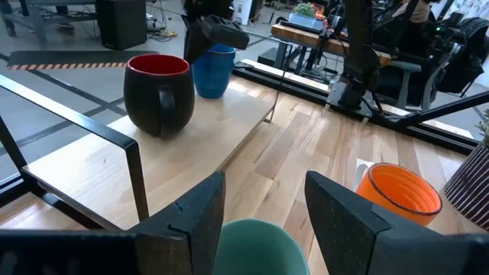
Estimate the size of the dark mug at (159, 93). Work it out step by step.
Physical span: about 13.0 cm
Edge pixels: (159, 54), (159, 135)
Span in pixels = 135 - 54 = 81 px
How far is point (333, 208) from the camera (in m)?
0.08
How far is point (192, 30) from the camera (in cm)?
34.2
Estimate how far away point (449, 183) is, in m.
0.48
